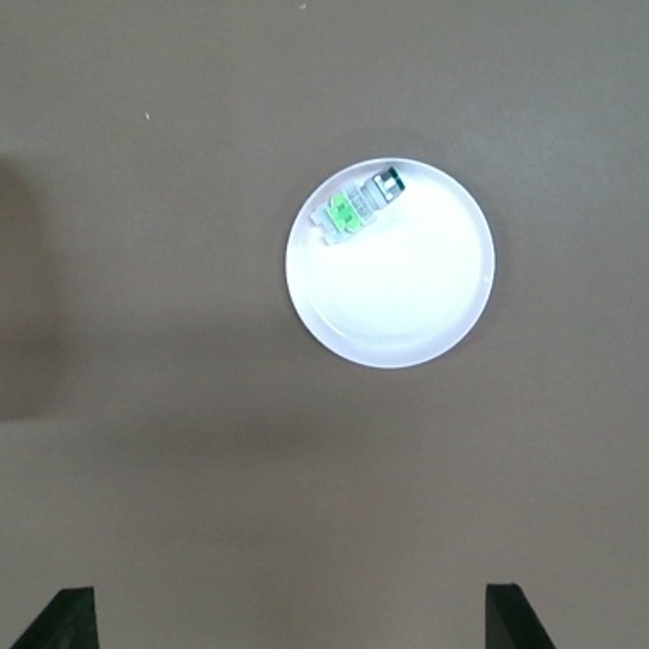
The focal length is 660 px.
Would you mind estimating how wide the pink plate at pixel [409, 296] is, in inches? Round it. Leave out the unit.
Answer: 7
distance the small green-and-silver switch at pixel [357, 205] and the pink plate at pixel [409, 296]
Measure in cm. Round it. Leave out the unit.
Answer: 10
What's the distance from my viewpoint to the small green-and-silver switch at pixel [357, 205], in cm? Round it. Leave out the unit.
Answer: 57
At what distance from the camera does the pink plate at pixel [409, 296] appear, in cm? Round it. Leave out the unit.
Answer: 60
